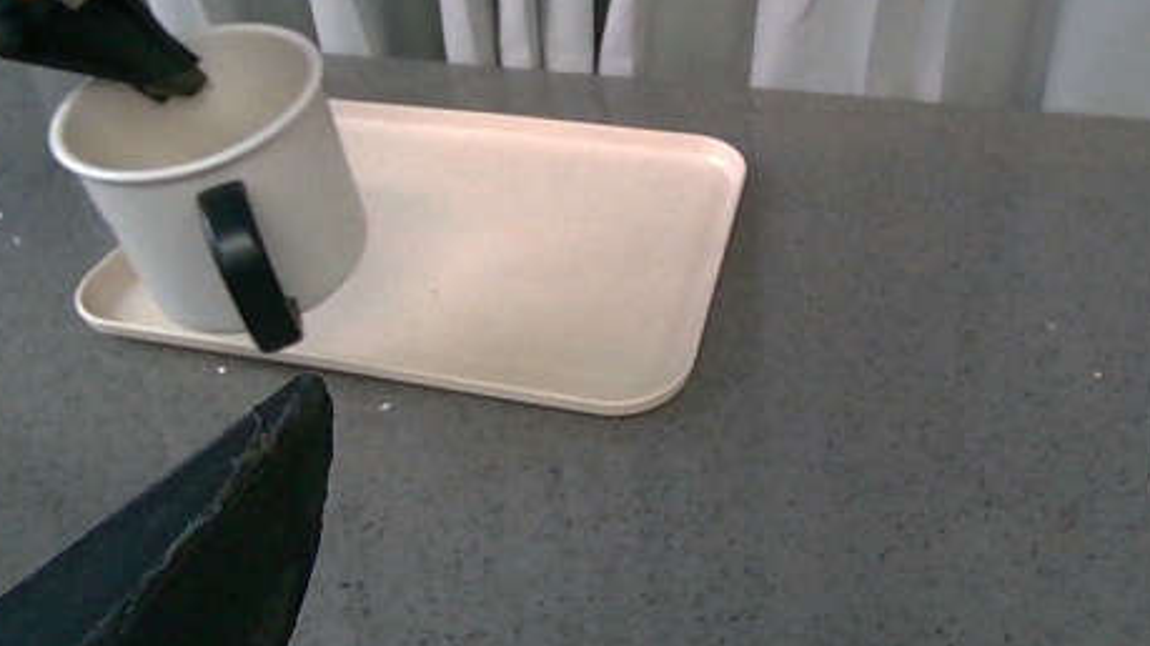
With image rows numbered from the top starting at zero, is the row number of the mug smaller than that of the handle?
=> yes
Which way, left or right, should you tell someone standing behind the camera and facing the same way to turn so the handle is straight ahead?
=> left
